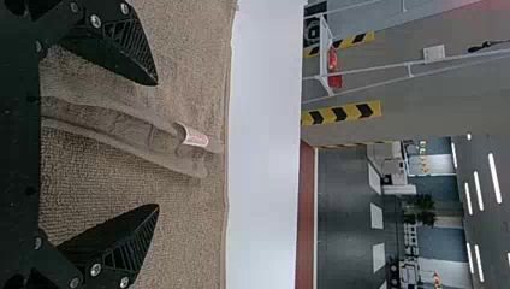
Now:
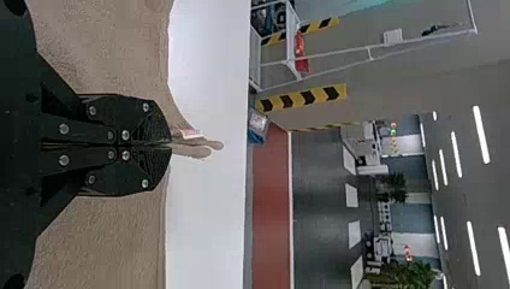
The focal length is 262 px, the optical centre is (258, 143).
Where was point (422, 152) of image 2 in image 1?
[454, 173]
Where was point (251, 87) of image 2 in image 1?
hidden
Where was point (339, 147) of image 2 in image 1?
[365, 165]
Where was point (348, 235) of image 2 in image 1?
[372, 258]
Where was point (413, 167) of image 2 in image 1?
[442, 189]
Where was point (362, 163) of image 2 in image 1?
[388, 181]
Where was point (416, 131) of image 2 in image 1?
[447, 151]
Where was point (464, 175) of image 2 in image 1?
[504, 201]
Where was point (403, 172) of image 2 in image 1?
[432, 193]
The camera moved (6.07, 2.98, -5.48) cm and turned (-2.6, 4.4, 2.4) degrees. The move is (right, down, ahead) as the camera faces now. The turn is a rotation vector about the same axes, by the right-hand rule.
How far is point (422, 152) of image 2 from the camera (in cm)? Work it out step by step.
Same point in image 1: (454, 173)
Lens distortion: small
Without the rotation = (454, 173) rotated by (2.6, -4.4, -2.4) degrees = (424, 152)
Disparity in x = 424 - 422 = 2 px, too small to triangulate
Depth ≈ 1209.8 cm
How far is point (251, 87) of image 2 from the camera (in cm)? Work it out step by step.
Same point in image 1: hidden, so can't triangulate
Depth ≈ 228.7 cm
